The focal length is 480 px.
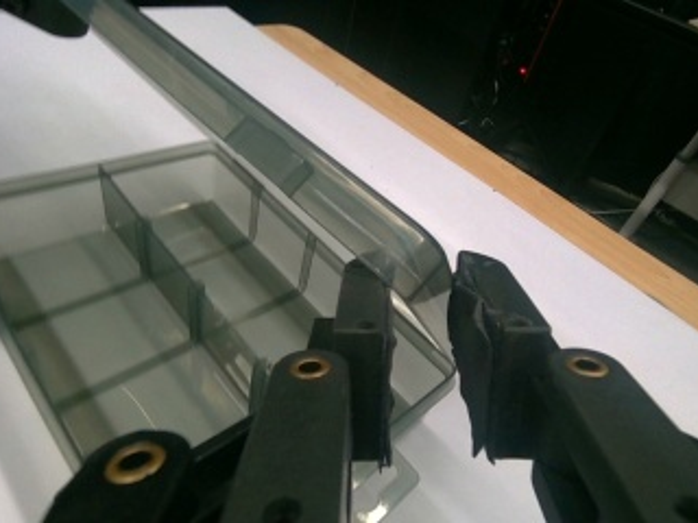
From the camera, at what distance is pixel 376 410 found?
0.078 m

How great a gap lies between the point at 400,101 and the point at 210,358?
0.403 metres

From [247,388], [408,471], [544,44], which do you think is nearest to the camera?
[408,471]

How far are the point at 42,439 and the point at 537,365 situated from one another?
0.193m

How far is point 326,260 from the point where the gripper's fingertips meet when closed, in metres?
0.132

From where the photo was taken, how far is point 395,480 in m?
0.167

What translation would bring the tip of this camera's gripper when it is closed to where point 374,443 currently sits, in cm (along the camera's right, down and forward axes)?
(-1.2, 2.4, -3.3)

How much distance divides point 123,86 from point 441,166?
267 mm

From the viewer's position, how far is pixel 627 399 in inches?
2.34

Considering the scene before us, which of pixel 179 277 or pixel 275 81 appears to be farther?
pixel 275 81

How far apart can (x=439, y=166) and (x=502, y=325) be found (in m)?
0.347

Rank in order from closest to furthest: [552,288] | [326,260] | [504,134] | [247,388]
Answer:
[247,388] < [326,260] < [552,288] < [504,134]

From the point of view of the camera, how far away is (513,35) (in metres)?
1.663

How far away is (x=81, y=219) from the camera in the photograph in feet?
0.848

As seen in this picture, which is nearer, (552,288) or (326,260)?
(326,260)

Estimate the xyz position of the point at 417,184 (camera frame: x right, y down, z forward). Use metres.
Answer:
(0.055, -0.062, 0.377)

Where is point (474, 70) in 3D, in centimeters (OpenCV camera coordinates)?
(37.8, -57.4, 139.8)

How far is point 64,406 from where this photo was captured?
0.197m

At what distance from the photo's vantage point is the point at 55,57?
397mm

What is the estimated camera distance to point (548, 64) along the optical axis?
1.662 meters

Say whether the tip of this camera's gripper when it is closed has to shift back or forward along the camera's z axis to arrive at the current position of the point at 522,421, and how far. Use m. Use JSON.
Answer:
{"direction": "back", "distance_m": 0.034}

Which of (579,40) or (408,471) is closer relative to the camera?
(408,471)

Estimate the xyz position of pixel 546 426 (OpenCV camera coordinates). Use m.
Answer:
(0.030, 0.025, 0.069)

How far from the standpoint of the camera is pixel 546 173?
1720 millimetres

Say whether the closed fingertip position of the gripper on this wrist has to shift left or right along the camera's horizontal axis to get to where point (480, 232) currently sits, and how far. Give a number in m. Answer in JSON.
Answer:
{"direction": "right", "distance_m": 0.082}

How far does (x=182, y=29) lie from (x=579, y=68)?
1.453 meters

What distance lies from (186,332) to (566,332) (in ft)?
0.725
